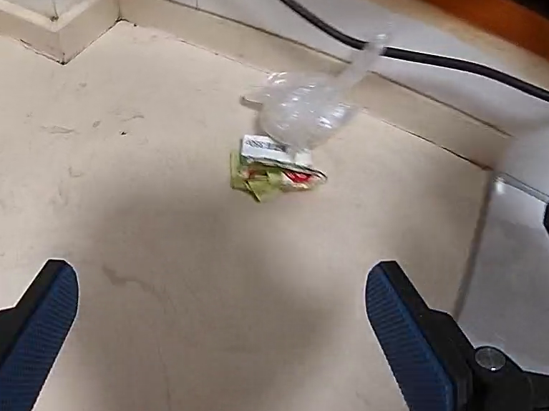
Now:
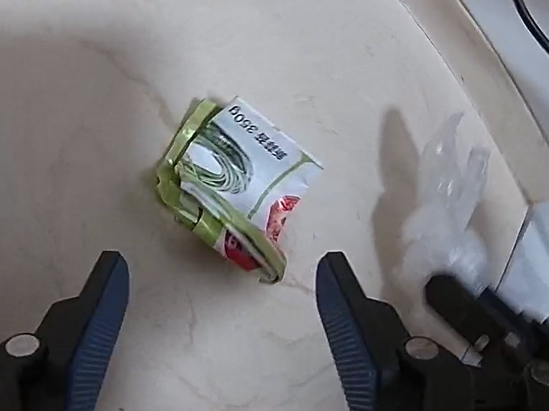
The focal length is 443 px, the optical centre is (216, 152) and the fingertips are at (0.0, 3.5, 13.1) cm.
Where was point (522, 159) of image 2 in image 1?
[453, 137]
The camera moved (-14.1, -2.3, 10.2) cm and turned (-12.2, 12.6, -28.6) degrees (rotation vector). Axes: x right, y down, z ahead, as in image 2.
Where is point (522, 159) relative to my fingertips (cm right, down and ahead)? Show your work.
Match in image 1: (453, 137)
Lens distortion: too large to triangulate
Depth ~ 25.8 cm
Right of the camera ~ 21.7 cm
Down from the camera ~ 0.5 cm
From the fingertips = (right, down, depth) - fingertips = (21.7, 0.5, 25.8) - (0.0, 3.5, 13.1) = (21.7, -3.0, 12.7) cm
Between the fingers? no
